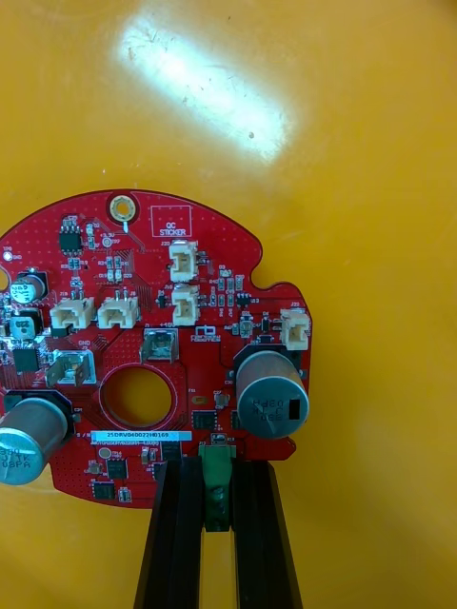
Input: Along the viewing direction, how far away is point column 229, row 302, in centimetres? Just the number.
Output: 9.4
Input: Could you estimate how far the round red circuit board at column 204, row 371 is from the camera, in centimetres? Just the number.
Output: 9.8
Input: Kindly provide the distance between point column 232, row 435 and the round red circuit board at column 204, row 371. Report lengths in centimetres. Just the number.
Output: 2.0
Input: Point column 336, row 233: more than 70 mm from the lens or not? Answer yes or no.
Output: Yes.
